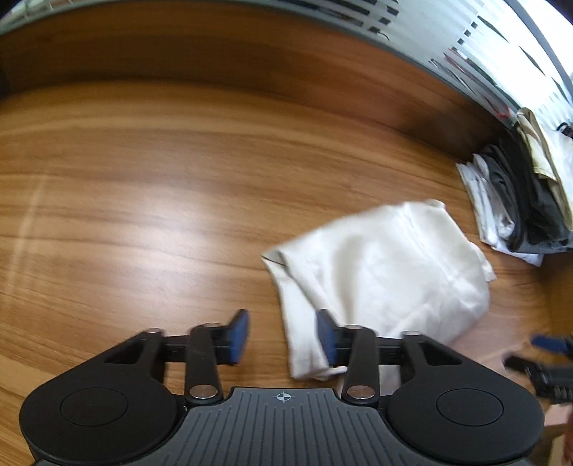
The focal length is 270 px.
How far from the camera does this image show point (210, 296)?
207mm

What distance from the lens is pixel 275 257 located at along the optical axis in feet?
0.752

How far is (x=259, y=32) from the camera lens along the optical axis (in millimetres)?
227

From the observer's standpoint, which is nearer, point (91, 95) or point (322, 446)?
point (322, 446)

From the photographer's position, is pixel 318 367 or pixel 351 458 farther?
pixel 318 367

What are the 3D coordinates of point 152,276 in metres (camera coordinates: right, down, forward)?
(-0.113, 0.026, 0.200)

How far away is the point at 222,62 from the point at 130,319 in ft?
0.962

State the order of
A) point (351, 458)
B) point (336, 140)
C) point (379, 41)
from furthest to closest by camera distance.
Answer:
point (336, 140) > point (379, 41) > point (351, 458)

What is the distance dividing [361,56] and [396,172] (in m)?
0.167

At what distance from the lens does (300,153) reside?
0.299 meters

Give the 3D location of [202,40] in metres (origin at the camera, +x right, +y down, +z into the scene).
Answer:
(-0.097, -0.234, 0.226)

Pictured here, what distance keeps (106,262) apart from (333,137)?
0.986 feet

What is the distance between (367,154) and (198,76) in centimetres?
24.8

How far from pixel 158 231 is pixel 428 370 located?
0.222 m

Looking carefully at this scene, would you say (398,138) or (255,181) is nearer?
(255,181)

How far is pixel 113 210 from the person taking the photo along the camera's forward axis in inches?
8.25

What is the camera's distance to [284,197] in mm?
266

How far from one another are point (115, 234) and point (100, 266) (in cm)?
3.3

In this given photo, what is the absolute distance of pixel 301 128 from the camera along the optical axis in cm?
31.7

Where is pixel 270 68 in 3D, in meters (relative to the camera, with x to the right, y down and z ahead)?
(-0.021, -0.215, 0.272)

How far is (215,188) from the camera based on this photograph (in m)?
0.248

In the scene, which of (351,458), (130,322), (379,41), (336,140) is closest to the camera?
(351,458)

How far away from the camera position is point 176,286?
0.663 ft
